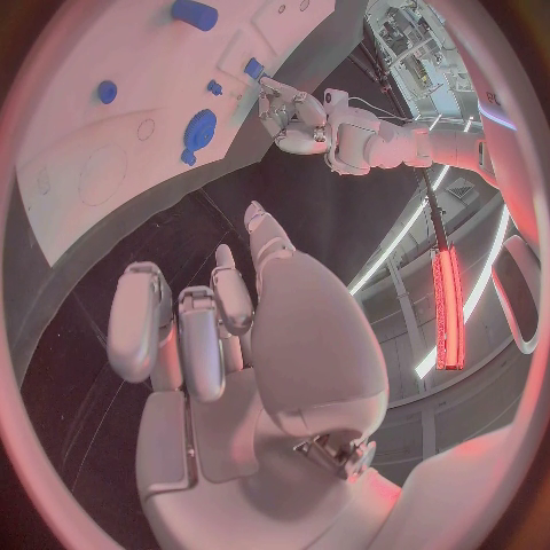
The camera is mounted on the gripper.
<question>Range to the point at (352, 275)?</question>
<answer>128.5 cm.</answer>
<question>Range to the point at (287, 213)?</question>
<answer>106.2 cm.</answer>
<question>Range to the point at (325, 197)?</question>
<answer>101.4 cm.</answer>
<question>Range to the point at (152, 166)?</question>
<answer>16.8 cm.</answer>
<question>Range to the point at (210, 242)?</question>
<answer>92.6 cm.</answer>
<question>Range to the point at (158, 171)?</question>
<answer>18.7 cm.</answer>
